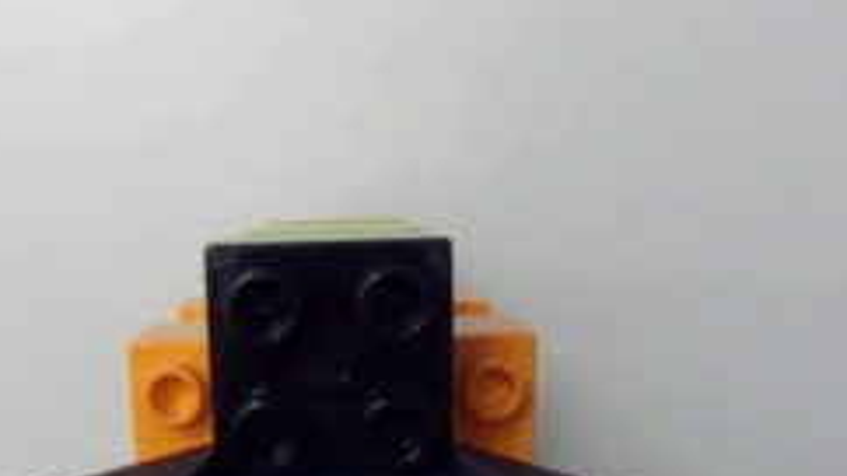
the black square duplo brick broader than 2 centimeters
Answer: yep
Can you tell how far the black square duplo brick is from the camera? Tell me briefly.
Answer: I'd say 10.5 centimeters.
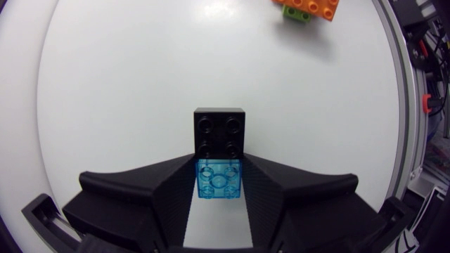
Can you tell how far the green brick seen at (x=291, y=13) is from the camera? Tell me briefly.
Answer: I'd say 12.6 centimeters.
